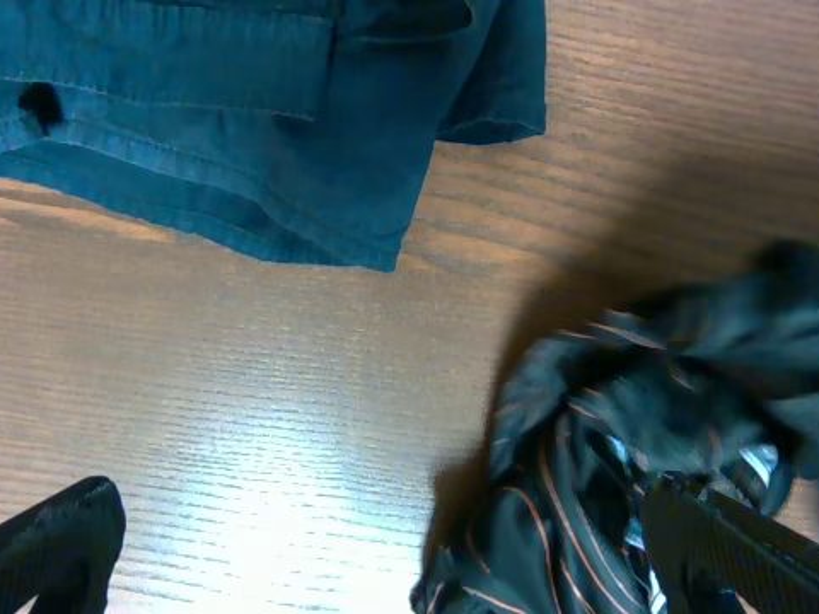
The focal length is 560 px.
**Question:** What is the forward (approach-axis) distance from the jaw tips to the cloth seen at x=238, y=118?
A: 41 cm B: 19 cm
**Answer:** B

**Question:** Which way, up or down in its own camera frame, should the end effector shift to point directly at the cloth seen at x=238, y=118?
A: down B: up
**Answer:** B

**Question:** What's the sideways correction so the jaws line up with the cloth seen at x=238, y=118?
A: right by 7 cm B: left by 7 cm
**Answer:** B

